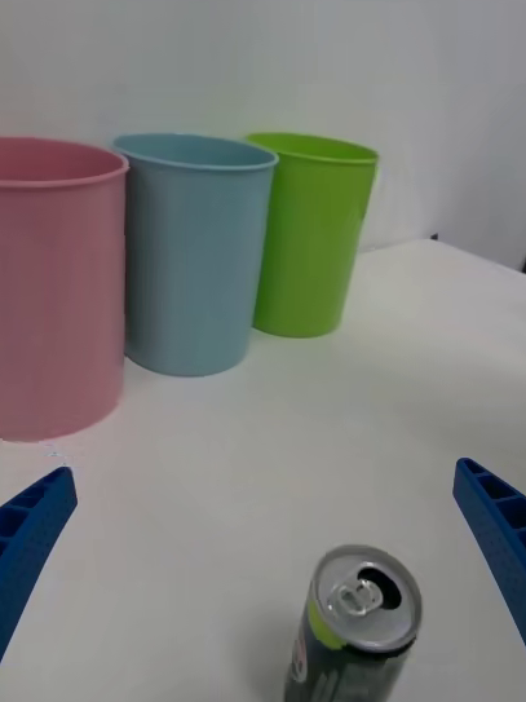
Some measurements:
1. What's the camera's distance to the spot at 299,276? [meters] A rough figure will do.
approx. 0.60 meters
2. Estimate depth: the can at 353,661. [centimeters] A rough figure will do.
approx. 22 centimeters
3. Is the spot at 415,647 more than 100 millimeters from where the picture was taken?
yes
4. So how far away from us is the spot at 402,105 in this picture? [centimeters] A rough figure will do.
approx. 81 centimeters
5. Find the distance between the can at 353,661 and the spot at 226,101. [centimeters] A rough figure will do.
approx. 58 centimeters
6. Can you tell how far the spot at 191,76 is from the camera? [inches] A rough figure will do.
approx. 22 inches
